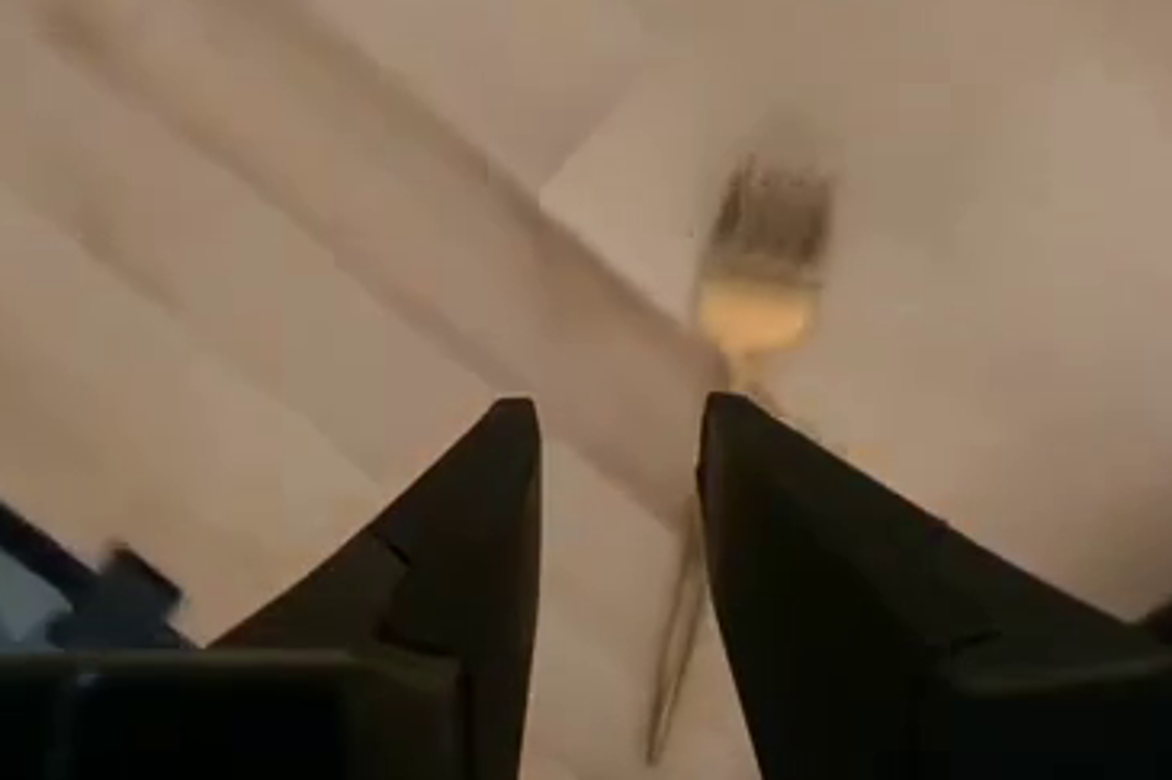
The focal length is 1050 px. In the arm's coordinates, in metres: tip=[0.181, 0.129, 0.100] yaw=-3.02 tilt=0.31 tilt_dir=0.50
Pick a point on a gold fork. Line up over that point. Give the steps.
Gold fork: pixel (772, 232)
Going straight down, the gripper lands at: (746, 114)
Error right in the picture: about 0.007 m
Error up in the picture: about -0.024 m
Picture right, in the arm's axes = (cos(yaw), sin(yaw)) = (cos(-3.02), sin(-3.02)) = (-0.993, -0.121)
Picture up, in the arm's axes = (-sin(yaw), cos(yaw)) = (0.121, -0.993)
Move = error right * picture right + error up * picture up = 0.007 * (-0.993, -0.121) + (-0.024) * (0.121, -0.993) = (-0.010, 0.023) m
Target = tip + move = (0.181, 0.129) + (-0.010, 0.023) = (0.171, 0.152) m
Length of the move = sqrt((-0.010)^2 + 0.023^2) = 0.025 m
Already lined up (within 0.02 m)? 0.025 >= 0.02, so no
